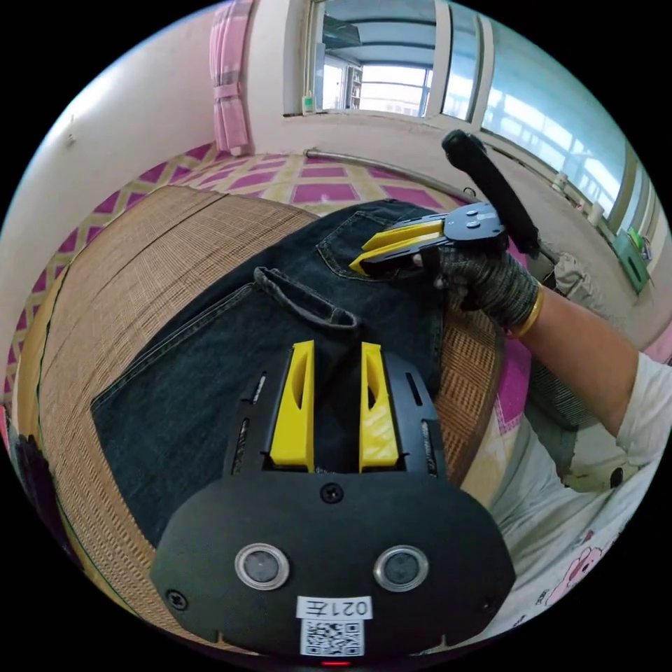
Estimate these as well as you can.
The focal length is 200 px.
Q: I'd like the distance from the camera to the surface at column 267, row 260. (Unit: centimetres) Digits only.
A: 21.8
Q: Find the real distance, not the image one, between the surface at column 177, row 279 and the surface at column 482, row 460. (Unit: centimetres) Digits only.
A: 41.5
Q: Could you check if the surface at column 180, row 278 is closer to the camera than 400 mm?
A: yes
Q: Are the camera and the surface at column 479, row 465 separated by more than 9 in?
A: no
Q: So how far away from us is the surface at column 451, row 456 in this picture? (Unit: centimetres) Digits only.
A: 13.3
